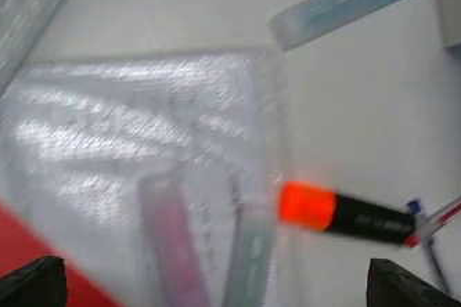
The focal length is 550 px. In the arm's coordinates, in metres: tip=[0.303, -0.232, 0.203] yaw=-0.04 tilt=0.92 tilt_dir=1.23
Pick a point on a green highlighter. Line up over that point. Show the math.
Green highlighter: pixel (254, 234)
Going straight down, the gripper lands at: (113, 230)
Error right in the image ≈ 0.084 m
Error up in the image ≈ -0.004 m
Image right, in the arm's axes = (cos(yaw), sin(yaw)) = (cos(-0.04), sin(-0.04)) = (0.999, -0.040)
Image up, in the arm's axes = (-sin(yaw), cos(yaw)) = (0.040, 0.999)
Move = error right * image right + error up * image up = 0.084 * (0.999, -0.040) + (-0.004) * (0.040, 0.999) = (0.084, -0.007) m
New position = tip + move = (0.303, -0.232) + (0.084, -0.007) = (0.387, -0.239) m
Distance to move = sqrt(0.084^2 + (-0.007)^2) = 0.084 m
Already lined up (within 0.02 m)? 0.084 >= 0.02, so no
